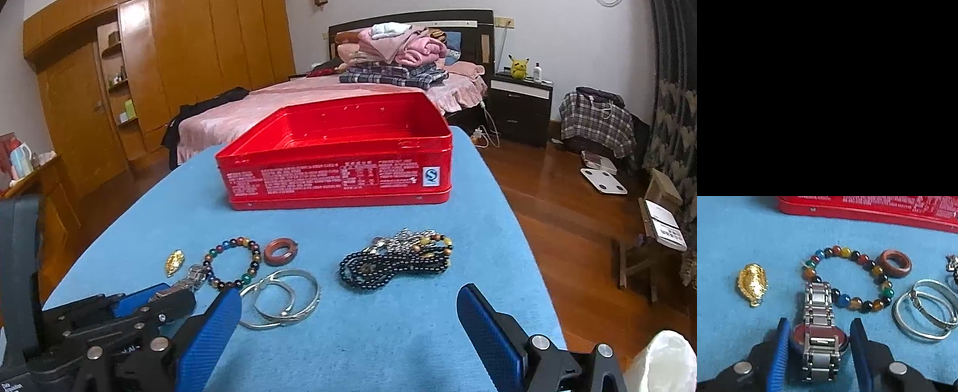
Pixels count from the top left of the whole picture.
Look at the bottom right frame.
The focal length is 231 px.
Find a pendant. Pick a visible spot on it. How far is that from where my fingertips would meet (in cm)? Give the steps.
Where the fingertips would meet: pixel (819, 330), depth ≈ 13.1 cm
Pendant: pixel (752, 283), depth ≈ 13.9 cm
Ahead = object depth - fingertip depth = 13.9 - 13.1 = 0.8 cm
Right of the fingertips ≈ -4.2 cm
Down from the fingertips ≈ -2.7 cm
Straight-line distance = √(ahead² + right² + down²) = √(0.8² + (-4.2)² + (-2.7)²) = 5.1 cm
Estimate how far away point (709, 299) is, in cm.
13.0
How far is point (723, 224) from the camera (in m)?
0.187
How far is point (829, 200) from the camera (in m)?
0.209
